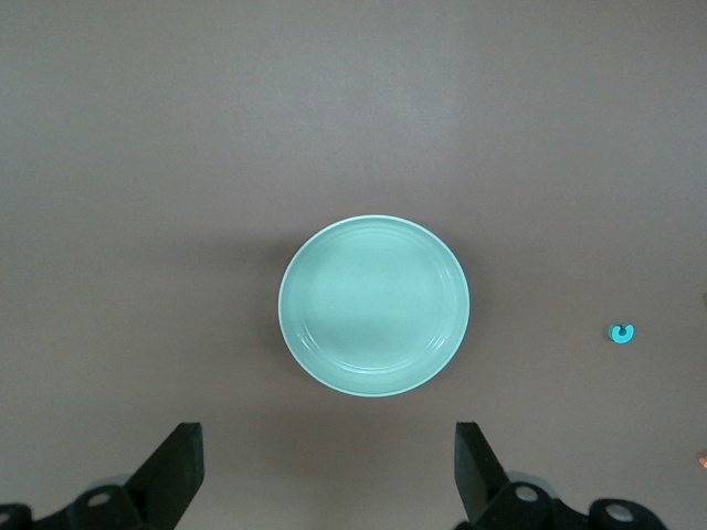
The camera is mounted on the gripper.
Q1. Is the green plate more than 10 inches in width?
A1. no

Q2. So how far away from us is the green plate in this picture in inches? Number only.
A2. 18.4

